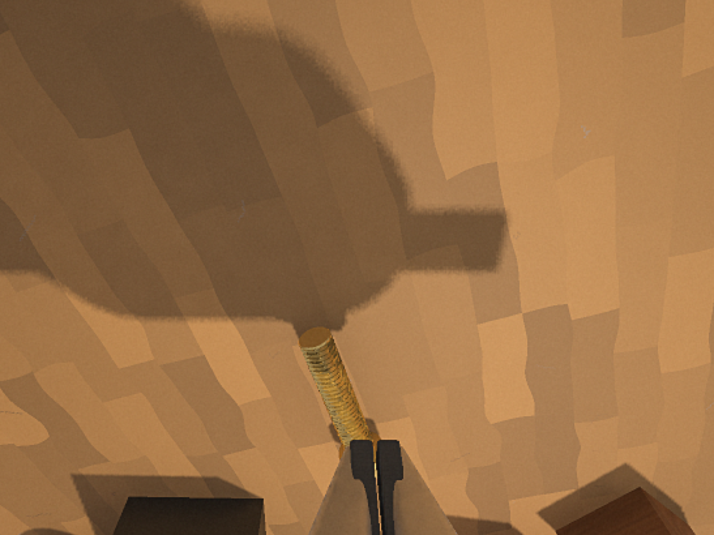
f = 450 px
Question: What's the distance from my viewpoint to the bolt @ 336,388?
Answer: 13 centimetres

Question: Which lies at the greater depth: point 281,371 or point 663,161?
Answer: point 281,371

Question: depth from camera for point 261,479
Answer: 17 centimetres

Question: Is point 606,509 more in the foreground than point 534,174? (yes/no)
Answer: no

